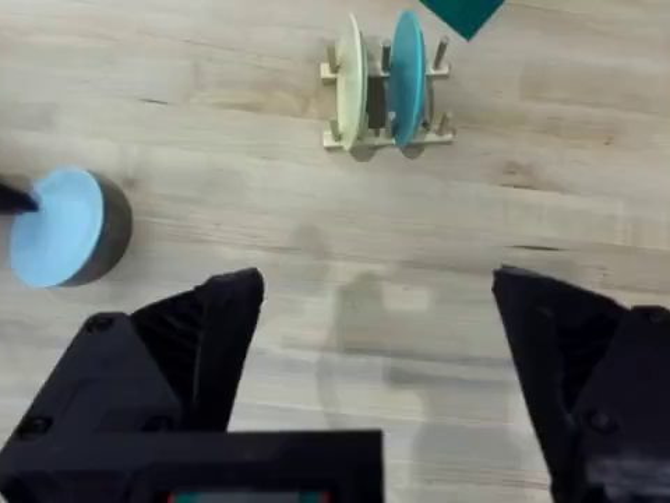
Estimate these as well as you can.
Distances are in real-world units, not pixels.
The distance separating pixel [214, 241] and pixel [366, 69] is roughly 23cm.
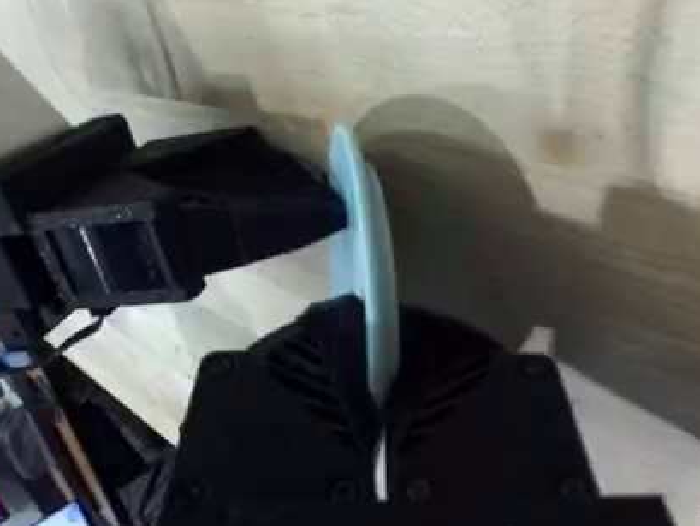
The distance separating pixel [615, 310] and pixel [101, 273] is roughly 17cm.
